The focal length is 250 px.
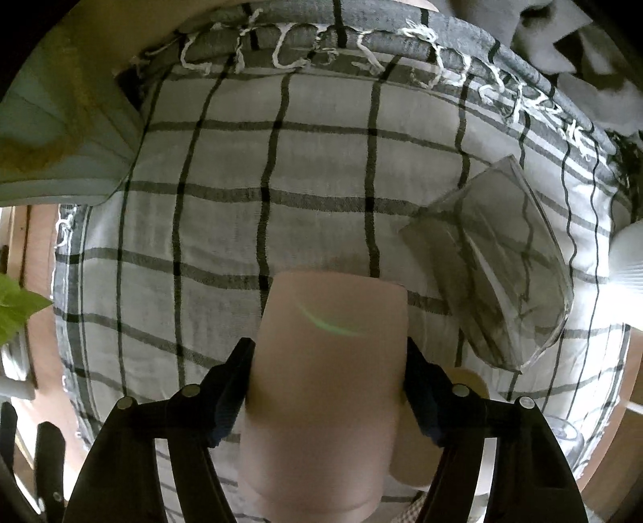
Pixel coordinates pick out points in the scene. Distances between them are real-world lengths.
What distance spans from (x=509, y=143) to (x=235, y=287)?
0.223m

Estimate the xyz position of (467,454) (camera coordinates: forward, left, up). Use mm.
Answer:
(45, -39, -48)

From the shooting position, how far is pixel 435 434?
0.063 metres

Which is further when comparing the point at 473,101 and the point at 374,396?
the point at 473,101

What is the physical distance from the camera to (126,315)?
0.137 meters

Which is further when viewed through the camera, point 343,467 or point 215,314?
point 215,314

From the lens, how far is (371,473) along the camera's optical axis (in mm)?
78

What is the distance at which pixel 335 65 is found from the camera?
132mm

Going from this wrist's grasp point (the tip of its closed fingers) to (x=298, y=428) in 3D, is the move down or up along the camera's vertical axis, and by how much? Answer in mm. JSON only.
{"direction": "down", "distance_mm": 18}

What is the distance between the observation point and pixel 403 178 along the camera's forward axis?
0.133 m

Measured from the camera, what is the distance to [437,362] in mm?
134

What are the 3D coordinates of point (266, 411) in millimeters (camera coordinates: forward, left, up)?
(82, 22, -51)

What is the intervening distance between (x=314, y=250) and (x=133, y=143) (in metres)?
0.171

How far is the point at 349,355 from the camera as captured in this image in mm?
83

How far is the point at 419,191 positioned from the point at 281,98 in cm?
11.2

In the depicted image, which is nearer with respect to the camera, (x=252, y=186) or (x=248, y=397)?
(x=248, y=397)

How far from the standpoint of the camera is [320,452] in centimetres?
7.4

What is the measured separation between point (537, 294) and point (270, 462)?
146 millimetres

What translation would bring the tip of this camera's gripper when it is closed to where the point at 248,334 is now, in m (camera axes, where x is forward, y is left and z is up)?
(0.006, 0.045, 0.003)

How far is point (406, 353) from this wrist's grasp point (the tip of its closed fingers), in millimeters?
47

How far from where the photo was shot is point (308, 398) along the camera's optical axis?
79 mm

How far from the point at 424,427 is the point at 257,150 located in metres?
0.167

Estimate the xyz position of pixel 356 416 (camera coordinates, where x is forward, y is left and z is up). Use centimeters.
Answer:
(7.9, -1.1, -5.0)

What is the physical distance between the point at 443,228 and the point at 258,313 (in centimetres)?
11.7

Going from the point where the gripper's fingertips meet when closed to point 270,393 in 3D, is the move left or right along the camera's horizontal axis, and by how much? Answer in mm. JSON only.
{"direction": "left", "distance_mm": 21}
